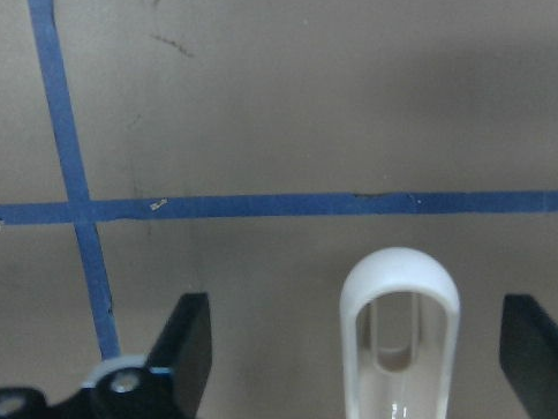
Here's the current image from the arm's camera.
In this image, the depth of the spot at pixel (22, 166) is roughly 239 millimetres.
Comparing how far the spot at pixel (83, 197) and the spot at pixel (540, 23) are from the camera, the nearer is the spot at pixel (540, 23).
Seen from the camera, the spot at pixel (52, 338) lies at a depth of 263 millimetres.
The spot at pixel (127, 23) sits 214 millimetres from the camera.
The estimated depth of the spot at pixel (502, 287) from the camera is 228 millimetres.
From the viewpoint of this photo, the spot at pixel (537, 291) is 227 millimetres away.
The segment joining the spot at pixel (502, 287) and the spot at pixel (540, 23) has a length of 110 millimetres.
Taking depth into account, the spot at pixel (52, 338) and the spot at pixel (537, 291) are 224 millimetres apart.
